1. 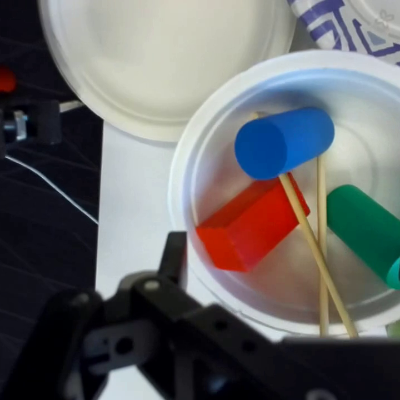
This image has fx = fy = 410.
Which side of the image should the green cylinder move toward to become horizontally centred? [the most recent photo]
Left
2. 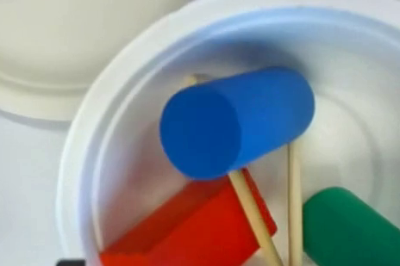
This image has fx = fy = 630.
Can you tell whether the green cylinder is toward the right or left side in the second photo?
Right
